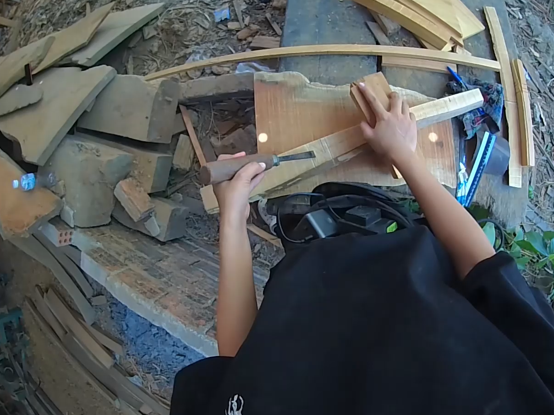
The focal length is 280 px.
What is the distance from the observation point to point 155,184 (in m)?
1.137

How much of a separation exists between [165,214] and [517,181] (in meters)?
1.232

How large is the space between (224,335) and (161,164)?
3.140 ft

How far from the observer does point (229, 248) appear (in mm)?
380

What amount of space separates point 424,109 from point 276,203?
39.2 centimetres

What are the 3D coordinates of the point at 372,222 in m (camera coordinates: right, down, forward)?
(0.132, 0.020, 0.376)

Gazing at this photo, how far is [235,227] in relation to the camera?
38.8cm

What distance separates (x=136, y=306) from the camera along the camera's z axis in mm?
727

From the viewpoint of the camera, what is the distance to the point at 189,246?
1291mm

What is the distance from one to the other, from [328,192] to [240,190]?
15.6cm

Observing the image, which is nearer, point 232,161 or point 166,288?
point 232,161

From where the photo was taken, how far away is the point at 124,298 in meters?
0.733

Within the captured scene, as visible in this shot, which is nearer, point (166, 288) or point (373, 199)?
point (373, 199)

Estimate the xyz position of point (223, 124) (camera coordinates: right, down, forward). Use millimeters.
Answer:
(-269, -407, 1326)

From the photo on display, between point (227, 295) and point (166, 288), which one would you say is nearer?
point (227, 295)

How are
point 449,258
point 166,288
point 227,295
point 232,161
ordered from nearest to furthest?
point 449,258 → point 227,295 → point 232,161 → point 166,288

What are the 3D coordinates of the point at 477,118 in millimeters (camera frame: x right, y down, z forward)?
(469, -221, 519)

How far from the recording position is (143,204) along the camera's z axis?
1081 millimetres

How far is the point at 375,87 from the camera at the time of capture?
0.461 meters

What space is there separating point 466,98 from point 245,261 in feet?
1.875

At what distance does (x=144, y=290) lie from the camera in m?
0.765

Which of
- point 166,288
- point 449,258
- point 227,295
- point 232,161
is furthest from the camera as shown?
point 166,288

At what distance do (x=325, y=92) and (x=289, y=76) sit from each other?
0.094 m
